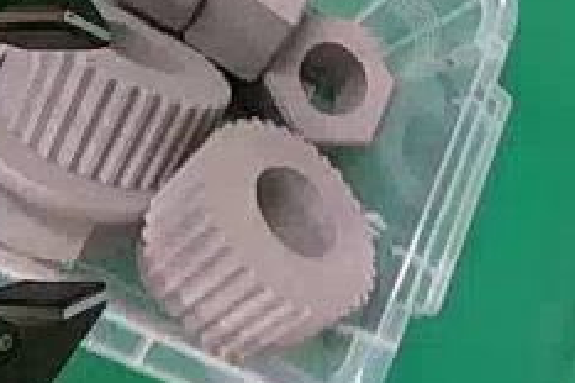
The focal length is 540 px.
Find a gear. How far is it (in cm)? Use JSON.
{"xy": [255, 253], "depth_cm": 22.1}
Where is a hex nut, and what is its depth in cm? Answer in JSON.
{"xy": [250, 13], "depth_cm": 29.4}
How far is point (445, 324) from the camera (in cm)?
43.3
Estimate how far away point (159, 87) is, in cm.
24.3
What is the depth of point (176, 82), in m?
0.257
